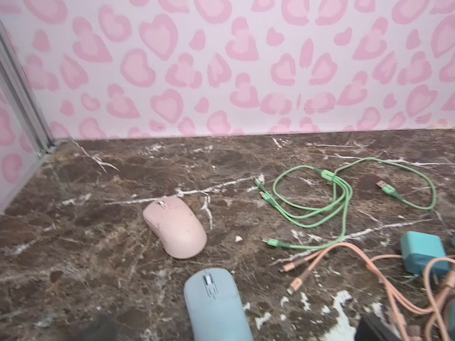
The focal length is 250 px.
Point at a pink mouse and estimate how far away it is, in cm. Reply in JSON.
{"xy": [174, 226], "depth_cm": 33.5}
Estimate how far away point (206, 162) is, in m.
0.504
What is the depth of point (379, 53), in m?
0.546
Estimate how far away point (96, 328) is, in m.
0.082
